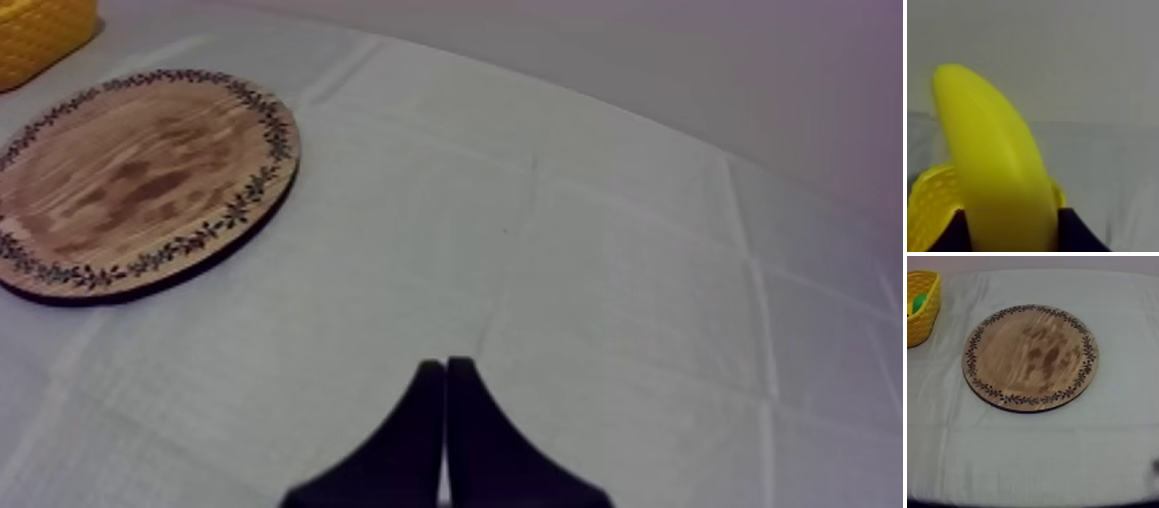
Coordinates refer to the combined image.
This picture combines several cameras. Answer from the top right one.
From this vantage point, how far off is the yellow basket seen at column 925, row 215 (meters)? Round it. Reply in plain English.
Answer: The distance between the lens and the yellow basket seen at column 925, row 215 is 0.44 meters.
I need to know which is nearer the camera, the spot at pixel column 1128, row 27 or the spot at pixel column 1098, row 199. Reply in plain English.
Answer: Between the spot at pixel column 1128, row 27 and the spot at pixel column 1098, row 199, the one more in the foreground is the spot at pixel column 1128, row 27.
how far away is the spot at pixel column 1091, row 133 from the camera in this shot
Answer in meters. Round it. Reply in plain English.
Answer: The photo places the spot at pixel column 1091, row 133 at a depth of 0.65 meters.
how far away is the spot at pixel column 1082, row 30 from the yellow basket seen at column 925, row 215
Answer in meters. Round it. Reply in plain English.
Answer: A string stretched from the yellow basket seen at column 925, row 215 to the spot at pixel column 1082, row 30 would measure 0.31 meters.
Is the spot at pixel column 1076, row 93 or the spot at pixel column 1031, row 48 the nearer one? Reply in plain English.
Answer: In the comparison between the spot at pixel column 1076, row 93 and the spot at pixel column 1031, row 48, the closer to the camera is the spot at pixel column 1031, row 48.
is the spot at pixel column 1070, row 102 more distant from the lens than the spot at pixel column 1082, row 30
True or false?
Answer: true
